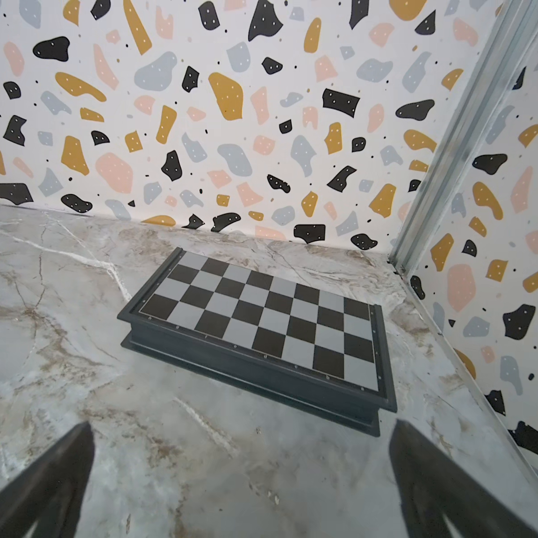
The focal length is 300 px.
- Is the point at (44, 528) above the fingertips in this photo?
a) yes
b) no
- b
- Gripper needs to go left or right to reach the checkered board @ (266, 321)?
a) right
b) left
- a
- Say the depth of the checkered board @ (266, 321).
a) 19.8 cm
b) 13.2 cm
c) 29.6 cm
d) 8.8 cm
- c
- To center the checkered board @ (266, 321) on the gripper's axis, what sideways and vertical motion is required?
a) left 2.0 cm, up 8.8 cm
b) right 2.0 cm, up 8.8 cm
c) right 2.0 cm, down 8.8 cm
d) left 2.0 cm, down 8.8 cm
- c
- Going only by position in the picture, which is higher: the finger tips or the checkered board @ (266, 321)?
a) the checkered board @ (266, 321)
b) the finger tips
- a
